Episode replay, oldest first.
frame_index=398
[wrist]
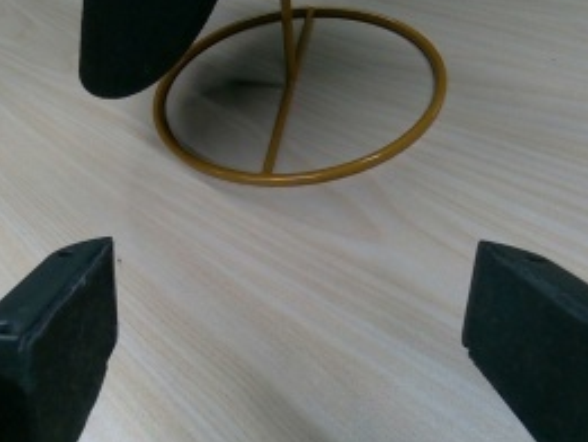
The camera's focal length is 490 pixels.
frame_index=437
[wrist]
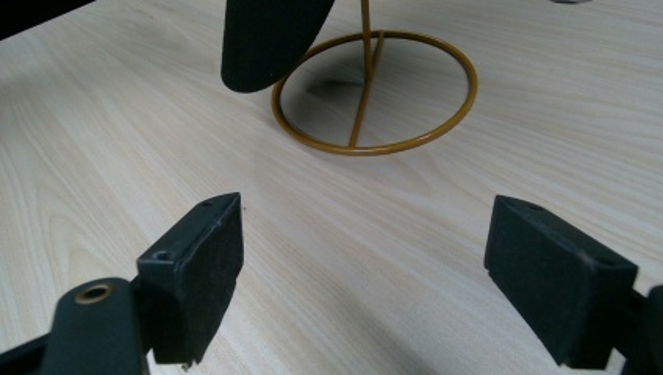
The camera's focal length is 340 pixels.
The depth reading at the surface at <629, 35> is 26.2 cm.
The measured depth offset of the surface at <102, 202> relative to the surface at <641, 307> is 17.5 cm.
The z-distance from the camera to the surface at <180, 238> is 6.7 cm.
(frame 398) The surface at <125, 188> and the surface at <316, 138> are 9.8 cm apart.
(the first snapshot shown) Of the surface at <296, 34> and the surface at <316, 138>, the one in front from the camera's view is the surface at <316, 138>.
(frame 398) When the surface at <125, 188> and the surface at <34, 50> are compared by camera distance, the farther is the surface at <34, 50>.
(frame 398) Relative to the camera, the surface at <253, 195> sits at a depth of 22.6 cm.
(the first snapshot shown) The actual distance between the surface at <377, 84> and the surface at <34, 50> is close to 24.6 cm.
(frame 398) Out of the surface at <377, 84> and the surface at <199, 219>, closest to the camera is the surface at <199, 219>.
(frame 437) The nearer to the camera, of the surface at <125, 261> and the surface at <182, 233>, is the surface at <182, 233>.
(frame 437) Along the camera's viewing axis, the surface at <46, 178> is 26.1 cm out.
